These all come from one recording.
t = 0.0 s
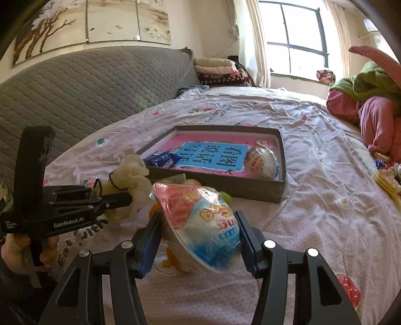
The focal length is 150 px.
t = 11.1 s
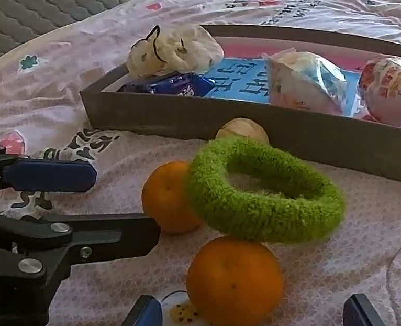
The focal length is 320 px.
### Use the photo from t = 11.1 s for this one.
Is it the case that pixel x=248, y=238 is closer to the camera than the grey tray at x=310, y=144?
Yes.

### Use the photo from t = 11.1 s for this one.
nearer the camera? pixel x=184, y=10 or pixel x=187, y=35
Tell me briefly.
Going with pixel x=187, y=35.

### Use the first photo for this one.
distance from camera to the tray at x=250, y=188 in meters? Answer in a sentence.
The tray at x=250, y=188 sits about 0.203 meters away.

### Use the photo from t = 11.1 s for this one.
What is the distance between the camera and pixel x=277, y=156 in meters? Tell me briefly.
0.163 meters from the camera.

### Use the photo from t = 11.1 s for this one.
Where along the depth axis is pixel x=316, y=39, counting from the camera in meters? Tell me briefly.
Estimated at 0.362 meters.

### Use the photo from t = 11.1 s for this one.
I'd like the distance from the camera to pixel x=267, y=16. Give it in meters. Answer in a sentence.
It's roughly 0.533 meters from the lens.

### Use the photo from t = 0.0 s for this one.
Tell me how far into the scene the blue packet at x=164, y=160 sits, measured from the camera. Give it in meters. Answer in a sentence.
I'd say 0.290 meters.

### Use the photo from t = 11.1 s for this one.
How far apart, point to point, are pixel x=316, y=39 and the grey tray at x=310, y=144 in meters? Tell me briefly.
About 0.230 meters, straight-line.

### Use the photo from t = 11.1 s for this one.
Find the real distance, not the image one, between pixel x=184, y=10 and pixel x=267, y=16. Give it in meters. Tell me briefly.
0.156 meters or so.

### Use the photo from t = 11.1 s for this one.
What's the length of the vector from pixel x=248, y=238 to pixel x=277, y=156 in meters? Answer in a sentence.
They're about 0.056 meters apart.

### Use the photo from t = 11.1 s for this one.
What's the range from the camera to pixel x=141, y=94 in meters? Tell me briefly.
Maybe 0.243 meters.

